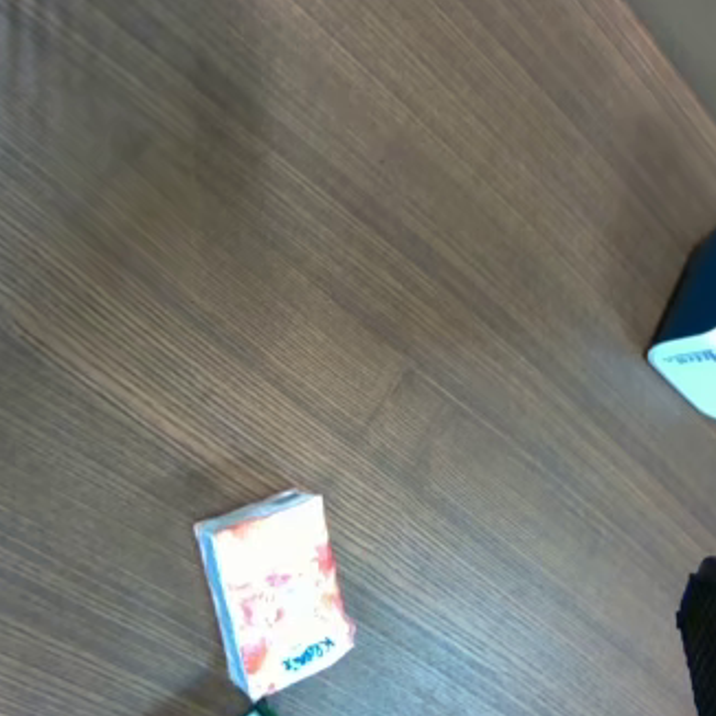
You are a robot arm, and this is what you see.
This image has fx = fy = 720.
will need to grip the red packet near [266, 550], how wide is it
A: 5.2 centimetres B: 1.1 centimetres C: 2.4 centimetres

A

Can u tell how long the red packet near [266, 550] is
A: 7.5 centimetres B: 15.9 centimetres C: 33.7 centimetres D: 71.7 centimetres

A

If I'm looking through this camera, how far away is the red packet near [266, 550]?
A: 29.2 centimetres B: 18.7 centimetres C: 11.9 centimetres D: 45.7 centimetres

A

